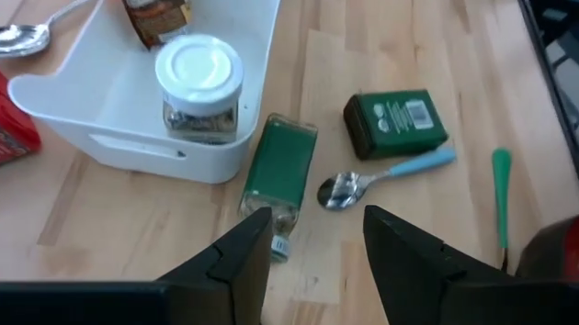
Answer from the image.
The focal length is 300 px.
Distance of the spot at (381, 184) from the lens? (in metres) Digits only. 0.273
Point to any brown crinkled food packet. not found
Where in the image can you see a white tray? (105, 136)
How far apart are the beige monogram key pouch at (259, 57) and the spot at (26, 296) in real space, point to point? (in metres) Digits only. not in the image
